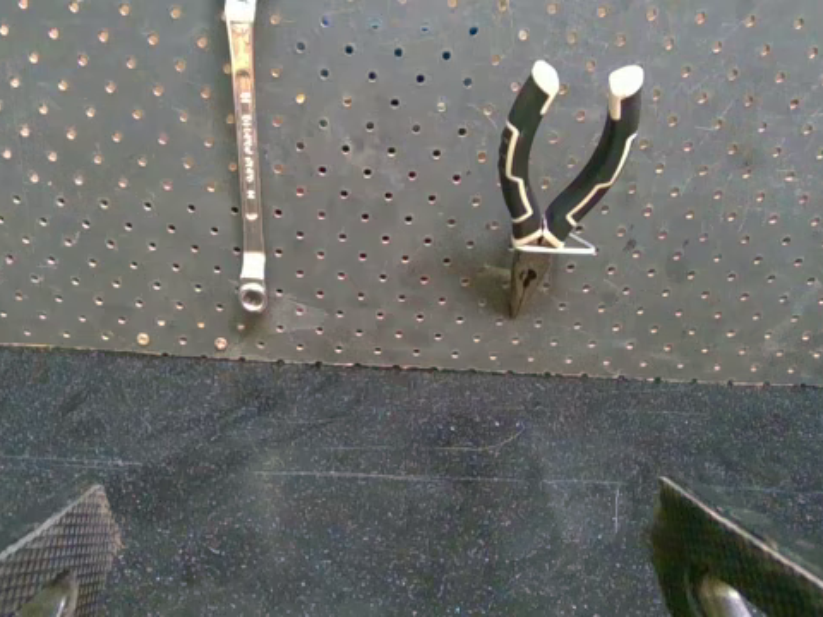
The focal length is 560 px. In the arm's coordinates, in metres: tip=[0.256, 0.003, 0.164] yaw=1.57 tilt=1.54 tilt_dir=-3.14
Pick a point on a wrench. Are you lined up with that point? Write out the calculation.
Wrench: at (242, 155)
Spot straight below the gripper: below the image
Error right in the image ≈ -0.088 m
Error up in the image ≈ 0.246 m
Image right, in the arm's axes = (cos(yaw), sin(yaw)) = (cos(1.57), sin(1.57)) = (0.001, 1.000)
Image up, in the arm's axes = (-sin(yaw), cos(yaw)) = (-1.000, 0.001)
Move = error right × image right + error up × image up = -0.088 × (0.001, 1.000) + 0.246 × (-1.000, 0.001) = (-0.246, -0.088) m
Target = tip + move = (0.256, 0.003) + (-0.246, -0.088) = (0.010, -0.085) m
Distance to move = √((-0.246)² + (-0.088)²) = 0.261 m
Lined up (within 0.02 m)? 0.261 ≥ 0.02, so no
